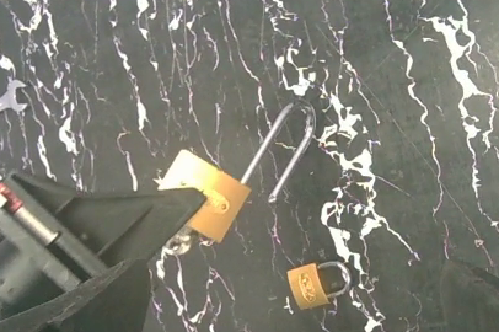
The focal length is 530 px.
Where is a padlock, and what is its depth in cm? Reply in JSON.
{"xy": [310, 284], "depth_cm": 45.7}
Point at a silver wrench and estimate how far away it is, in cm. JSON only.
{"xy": [6, 102], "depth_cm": 66.0}
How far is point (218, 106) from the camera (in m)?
0.493
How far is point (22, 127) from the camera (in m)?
0.653
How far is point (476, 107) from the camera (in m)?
0.377
